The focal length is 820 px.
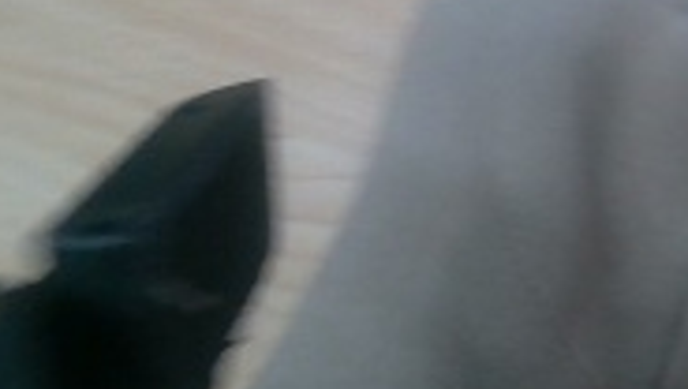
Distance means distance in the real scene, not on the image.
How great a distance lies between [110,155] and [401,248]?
0.100 m

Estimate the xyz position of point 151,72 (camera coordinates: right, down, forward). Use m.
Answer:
(-0.048, -0.032, 0.216)

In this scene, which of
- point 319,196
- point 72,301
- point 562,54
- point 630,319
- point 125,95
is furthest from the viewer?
point 125,95

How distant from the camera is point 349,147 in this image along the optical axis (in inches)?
7.21

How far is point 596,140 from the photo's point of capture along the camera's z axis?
0.122 m

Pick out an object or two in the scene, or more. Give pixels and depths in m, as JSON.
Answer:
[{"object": "beige glove", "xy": [656, 140], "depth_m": 0.116}]

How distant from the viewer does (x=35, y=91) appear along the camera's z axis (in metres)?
0.227

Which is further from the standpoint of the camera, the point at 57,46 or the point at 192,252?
the point at 57,46

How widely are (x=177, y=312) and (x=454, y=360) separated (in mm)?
55

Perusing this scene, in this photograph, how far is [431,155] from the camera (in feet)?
0.461

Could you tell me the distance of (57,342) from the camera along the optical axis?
70 millimetres

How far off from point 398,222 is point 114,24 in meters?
0.127

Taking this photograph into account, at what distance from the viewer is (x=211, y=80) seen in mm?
207

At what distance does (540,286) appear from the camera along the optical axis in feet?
0.385

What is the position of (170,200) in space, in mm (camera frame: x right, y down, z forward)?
(-14, 0, 71)

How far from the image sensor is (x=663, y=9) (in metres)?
0.127

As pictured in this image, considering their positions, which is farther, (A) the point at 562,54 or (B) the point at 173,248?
(A) the point at 562,54

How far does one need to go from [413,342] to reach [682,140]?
49mm
